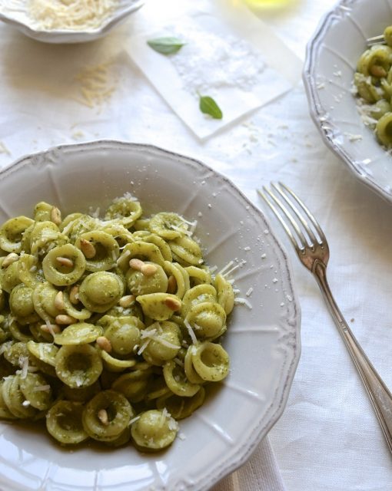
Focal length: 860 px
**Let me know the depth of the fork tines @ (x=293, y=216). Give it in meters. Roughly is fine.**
About 0.58 meters.

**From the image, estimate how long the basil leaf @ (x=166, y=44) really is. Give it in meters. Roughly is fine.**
About 0.03 meters.

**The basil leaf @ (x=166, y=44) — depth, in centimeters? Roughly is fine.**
About 67 centimeters.

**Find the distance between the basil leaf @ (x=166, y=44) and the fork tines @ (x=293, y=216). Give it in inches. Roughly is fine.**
About 7 inches.

